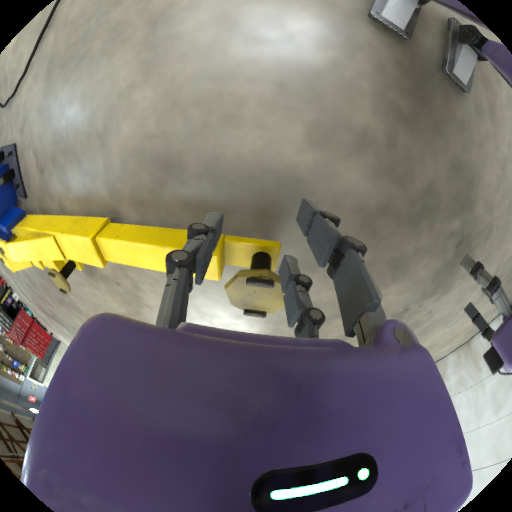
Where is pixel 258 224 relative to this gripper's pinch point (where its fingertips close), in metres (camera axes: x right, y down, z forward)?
(0.006, -0.070, 0.346)

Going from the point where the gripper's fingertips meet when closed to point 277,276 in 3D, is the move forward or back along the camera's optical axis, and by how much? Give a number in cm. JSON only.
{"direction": "forward", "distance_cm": 20.6}

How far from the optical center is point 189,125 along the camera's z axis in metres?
0.337

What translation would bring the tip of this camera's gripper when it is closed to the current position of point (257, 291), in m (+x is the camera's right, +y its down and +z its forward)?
(0.002, 0.078, 0.224)

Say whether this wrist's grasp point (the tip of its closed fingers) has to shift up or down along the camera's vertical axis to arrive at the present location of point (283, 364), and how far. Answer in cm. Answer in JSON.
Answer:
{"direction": "down", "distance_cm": 2.8}

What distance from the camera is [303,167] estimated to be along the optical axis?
38.4 cm

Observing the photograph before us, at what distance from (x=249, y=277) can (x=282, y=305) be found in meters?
0.106

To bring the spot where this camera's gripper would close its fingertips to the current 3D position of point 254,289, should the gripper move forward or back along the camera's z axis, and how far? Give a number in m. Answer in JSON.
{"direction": "forward", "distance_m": 0.221}

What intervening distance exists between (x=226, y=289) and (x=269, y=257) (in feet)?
0.430

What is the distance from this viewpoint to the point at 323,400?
0.024 metres

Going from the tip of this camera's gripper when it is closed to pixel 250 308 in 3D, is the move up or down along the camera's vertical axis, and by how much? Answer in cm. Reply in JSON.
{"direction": "down", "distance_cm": 12.3}

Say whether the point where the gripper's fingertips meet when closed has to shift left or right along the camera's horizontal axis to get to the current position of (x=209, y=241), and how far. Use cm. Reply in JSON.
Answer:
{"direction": "left", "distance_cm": 2.8}

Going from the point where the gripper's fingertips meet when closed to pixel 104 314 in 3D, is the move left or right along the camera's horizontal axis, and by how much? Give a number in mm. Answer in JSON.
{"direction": "left", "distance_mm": 29}

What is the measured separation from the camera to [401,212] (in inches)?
16.33

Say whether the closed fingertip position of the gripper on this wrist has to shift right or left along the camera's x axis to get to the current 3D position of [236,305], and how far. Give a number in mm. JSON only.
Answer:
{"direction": "left", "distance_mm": 42}

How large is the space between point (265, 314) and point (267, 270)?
0.385 feet

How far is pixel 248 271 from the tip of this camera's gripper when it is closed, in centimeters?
20.8

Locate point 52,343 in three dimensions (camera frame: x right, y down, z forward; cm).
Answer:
(-862.5, 370.8, 446.5)

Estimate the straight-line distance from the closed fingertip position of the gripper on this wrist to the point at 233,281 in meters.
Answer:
0.224

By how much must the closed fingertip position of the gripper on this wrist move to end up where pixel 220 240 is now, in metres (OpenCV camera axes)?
(-0.080, -0.025, 0.290)
